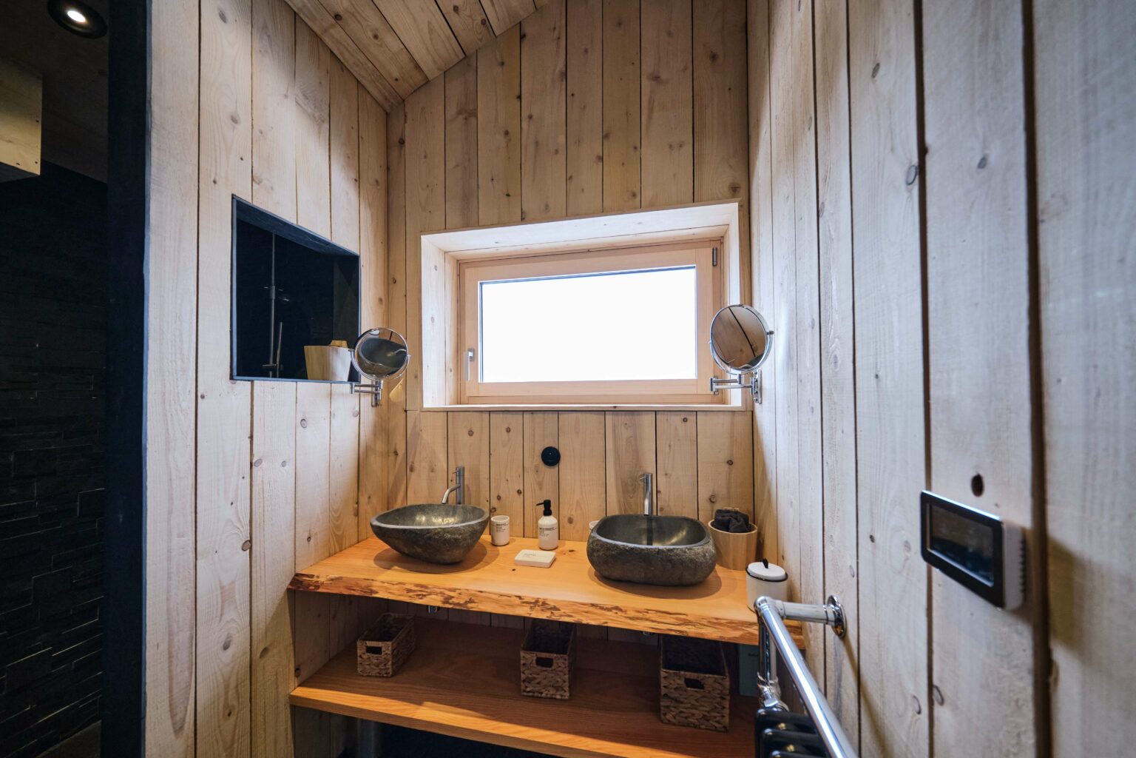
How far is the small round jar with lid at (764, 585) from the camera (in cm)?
92.3
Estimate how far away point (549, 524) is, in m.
1.365
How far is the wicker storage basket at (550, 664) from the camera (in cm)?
114.7
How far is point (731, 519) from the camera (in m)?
1.253
